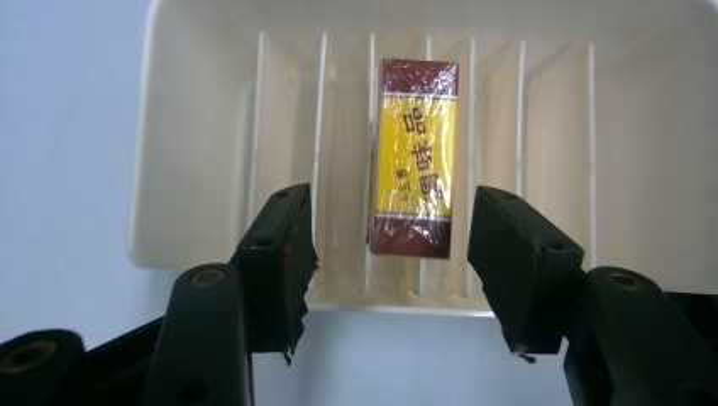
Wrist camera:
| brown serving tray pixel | not visible |
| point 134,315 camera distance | 230mm |
